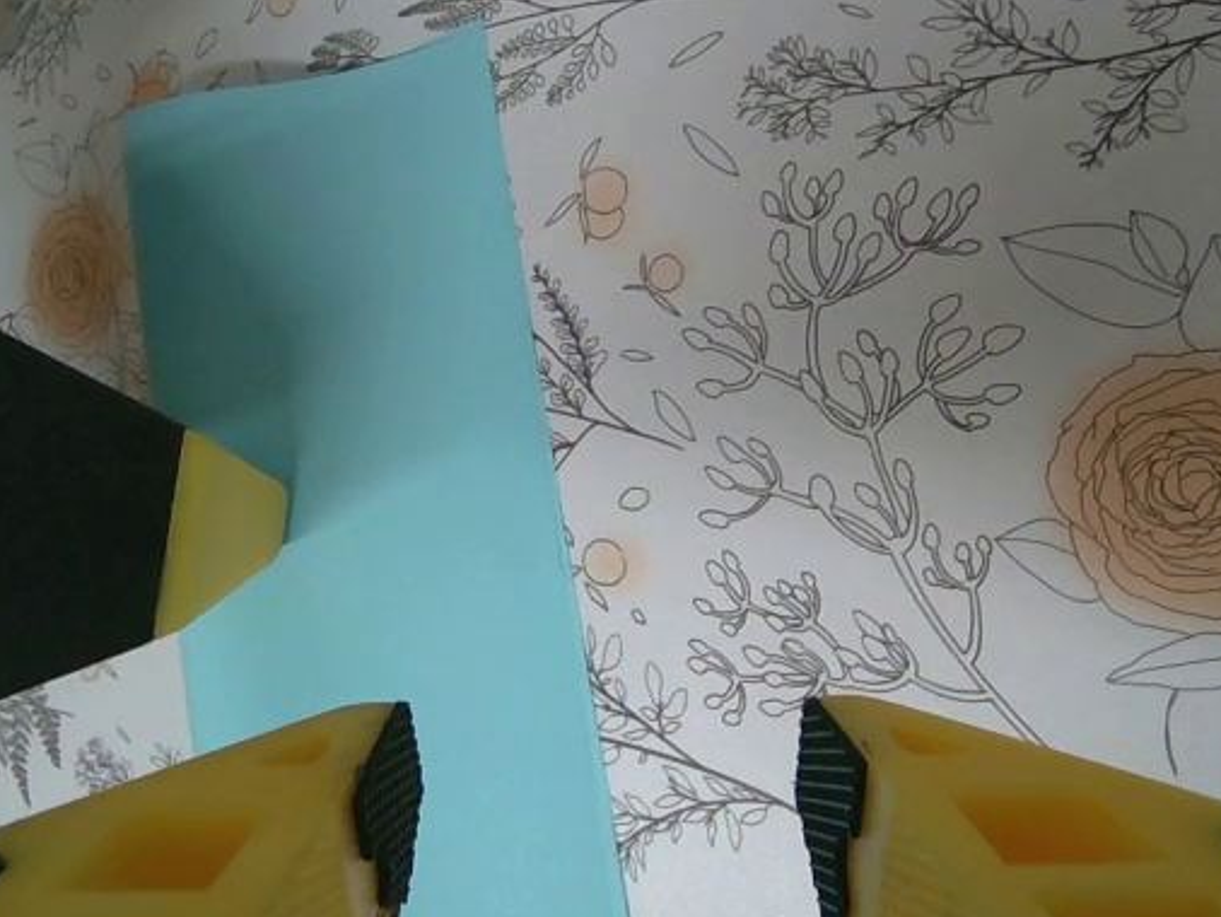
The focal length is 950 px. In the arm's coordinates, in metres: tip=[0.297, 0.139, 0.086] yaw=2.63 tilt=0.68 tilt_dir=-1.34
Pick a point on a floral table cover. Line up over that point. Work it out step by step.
Floral table cover: at (932, 124)
Spot straight below the gripper: (817, 609)
Offset right in the image ≈ 0.021 m
Offset up in the image ≈ 0.078 m
Image right, in the arm's axes = (cos(yaw), sin(yaw)) = (cos(2.63), sin(2.63)) = (-0.872, 0.490)
Image up, in the arm's axes = (-sin(yaw), cos(yaw)) = (-0.490, -0.872)
Move = offset right · image right + offset up · image up = 0.021 · (-0.872, 0.490) + 0.078 · (-0.490, -0.872) = (-0.057, -0.058) m
New position = tip + move = (0.297, 0.139) + (-0.057, -0.058) = (0.240, 0.081) m
Length of the move = √((-0.057)² + (-0.058)²) = 0.081 m
Already lined up (within 0.02 m)? 0.081 ≥ 0.02, so no
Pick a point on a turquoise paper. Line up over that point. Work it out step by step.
Turquoise paper: at (331, 261)
Spot straight below the gripper: (817, 609)
Offset right in the image ≈ -0.105 m
Offset up in the image ≈ 0.068 m
Image right, in the arm's axes = (cos(yaw), sin(yaw)) = (cos(2.63), sin(2.63)) = (-0.872, 0.490)
Image up, in the arm's axes = (-sin(yaw), cos(yaw)) = (-0.490, -0.872)
Move = offset right · image right + offset up · image up = -0.105 · (-0.872, 0.490) + 0.068 · (-0.490, -0.872) = (0.058, -0.111) m
New position = tip + move = (0.297, 0.139) + (0.058, -0.111) = (0.355, 0.028) m
Length of the move = √(0.058² + (-0.111)²) = 0.125 m
Already lined up (within 0.02 m)? 0.125 ≥ 0.02, so no
